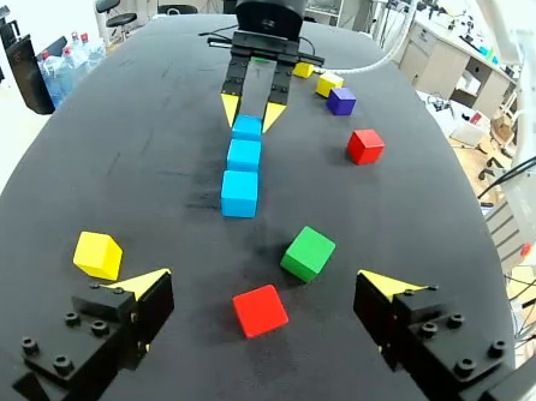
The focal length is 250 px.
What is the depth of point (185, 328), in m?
0.164
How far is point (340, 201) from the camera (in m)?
0.254
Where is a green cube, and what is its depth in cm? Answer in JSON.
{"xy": [308, 252], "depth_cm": 18.4}
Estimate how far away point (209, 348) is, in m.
0.156
